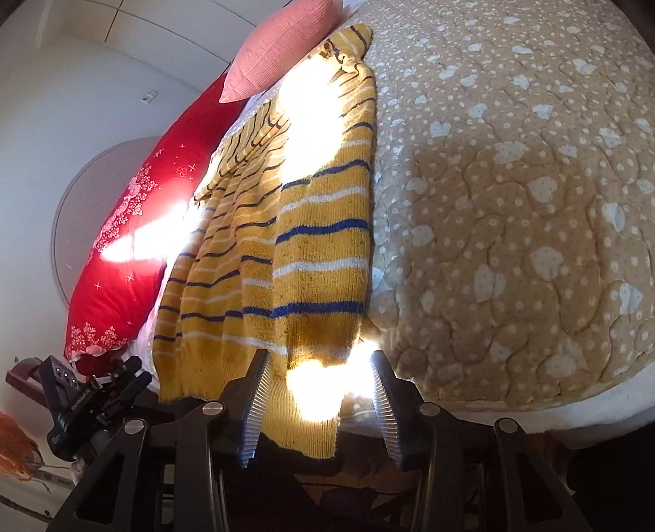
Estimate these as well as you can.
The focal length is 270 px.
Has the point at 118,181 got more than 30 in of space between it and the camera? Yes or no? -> yes
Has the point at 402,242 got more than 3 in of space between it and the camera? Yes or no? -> yes
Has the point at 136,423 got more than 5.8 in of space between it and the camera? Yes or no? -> no
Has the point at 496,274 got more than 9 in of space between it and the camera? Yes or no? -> no
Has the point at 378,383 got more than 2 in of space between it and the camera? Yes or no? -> yes
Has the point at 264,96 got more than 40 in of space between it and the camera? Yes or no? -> no
